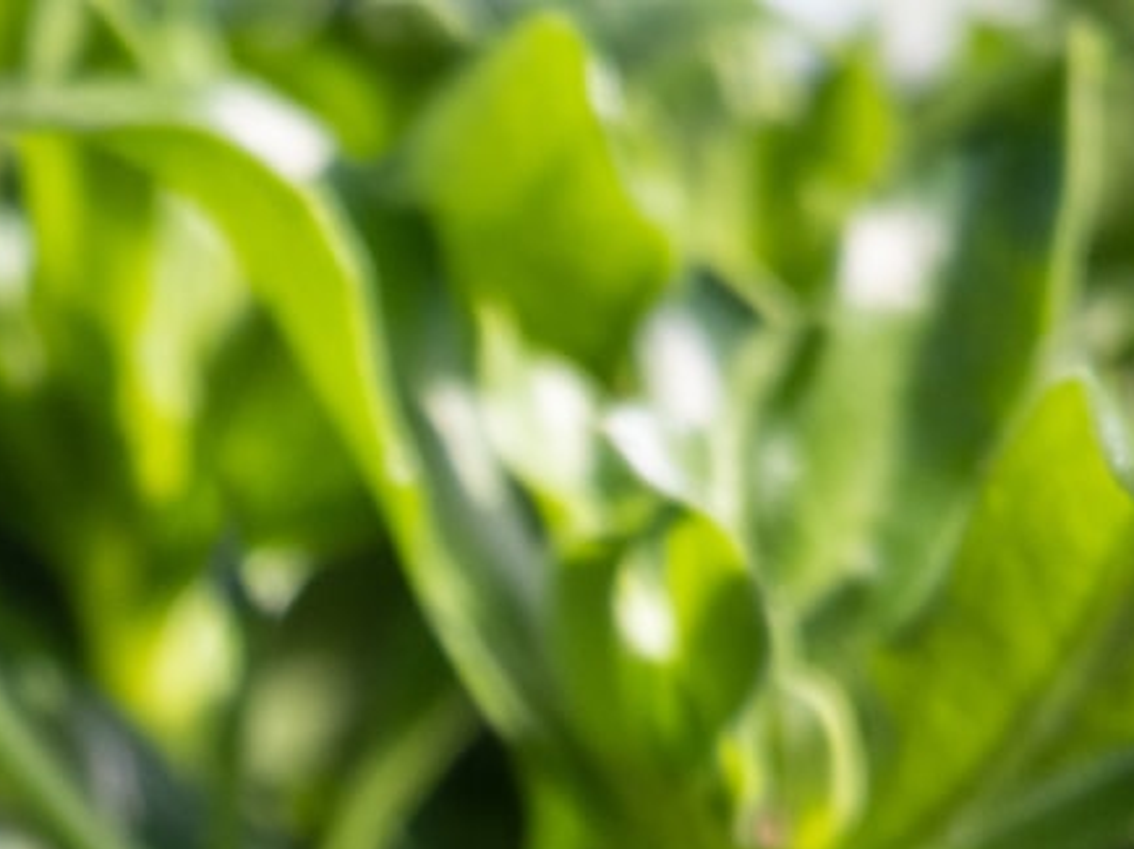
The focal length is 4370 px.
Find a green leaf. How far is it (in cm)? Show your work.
Pixel: (354, 359)
Edge pixels: (181, 92), (557, 719)
Span in the image = sqrt((557 - 181)^2 + (719 - 92)^2) = 731 px
Physical span: about 4.1 cm
Depth = focal length * physical span / span in the image = 4370 * 4.1 / 731 = 24.5 cm
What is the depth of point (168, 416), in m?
0.270
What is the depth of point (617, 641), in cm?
23.8
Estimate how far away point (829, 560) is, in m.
0.254
